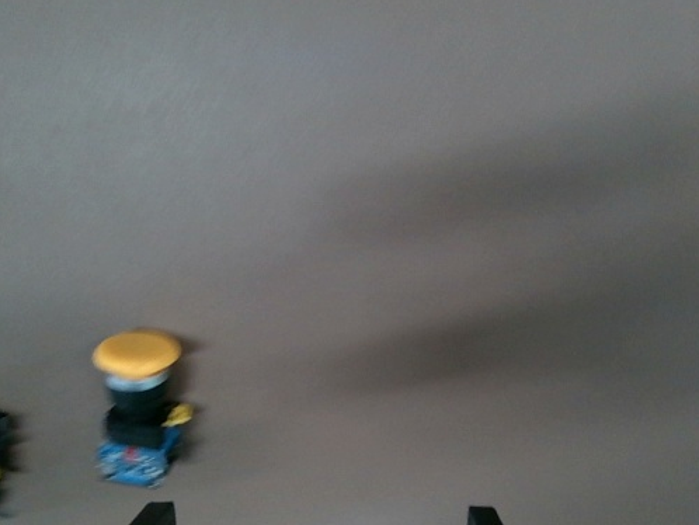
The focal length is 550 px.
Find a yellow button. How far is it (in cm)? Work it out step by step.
Location: (135, 354)
Opposite edges: (93, 355), (180, 355)
Apparent size = 180 - 93 = 87 px
Actual size ~ 4.1 cm
Distance = focal length * actual size / apparent size = 550 * 4.1 / 87 = 25.9 cm
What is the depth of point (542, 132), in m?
0.247
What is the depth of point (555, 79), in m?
0.239
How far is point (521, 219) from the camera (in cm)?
26.1
